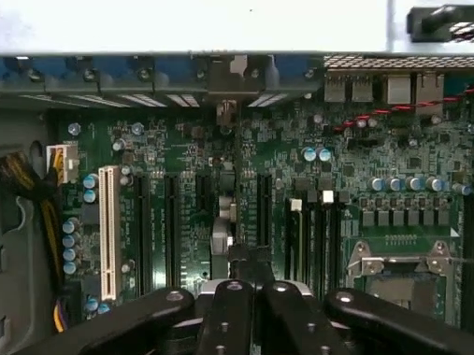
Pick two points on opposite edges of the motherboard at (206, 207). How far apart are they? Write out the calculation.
Actual span ≈ 27.5 cm
Edges: (63, 207), (466, 209)
Span in pixels = sqrt((466 - 63)^2 + (209 - 207)^2) = 403 px
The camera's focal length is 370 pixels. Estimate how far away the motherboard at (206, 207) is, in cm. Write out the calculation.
Depth = focal length * actual span / span in pixels = 370 * 27.5 / 403 = 25.2 cm
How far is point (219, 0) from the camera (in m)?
0.10
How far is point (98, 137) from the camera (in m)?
0.24
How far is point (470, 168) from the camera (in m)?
0.25
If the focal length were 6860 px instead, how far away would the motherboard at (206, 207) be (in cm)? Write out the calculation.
Depth = focal length * actual span / span in pixels = 6860 * 27.5 / 403 = 468.1 cm
